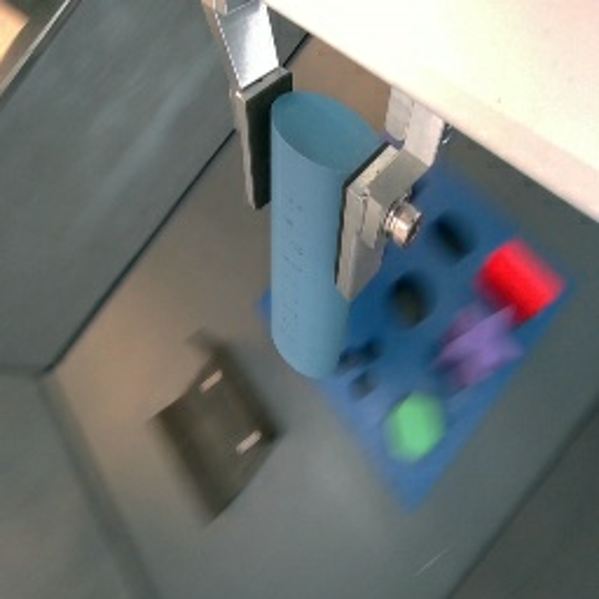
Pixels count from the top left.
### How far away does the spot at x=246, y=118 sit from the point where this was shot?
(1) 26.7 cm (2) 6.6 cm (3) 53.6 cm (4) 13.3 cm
(4)

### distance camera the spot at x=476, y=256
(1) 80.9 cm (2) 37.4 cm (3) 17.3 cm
(2)

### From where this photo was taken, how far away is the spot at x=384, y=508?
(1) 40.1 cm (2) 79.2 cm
(1)

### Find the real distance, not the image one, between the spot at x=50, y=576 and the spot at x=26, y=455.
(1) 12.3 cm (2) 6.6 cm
(1)

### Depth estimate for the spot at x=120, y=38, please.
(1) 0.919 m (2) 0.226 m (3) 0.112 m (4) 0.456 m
(4)

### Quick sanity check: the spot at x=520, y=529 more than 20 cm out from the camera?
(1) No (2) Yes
(2)

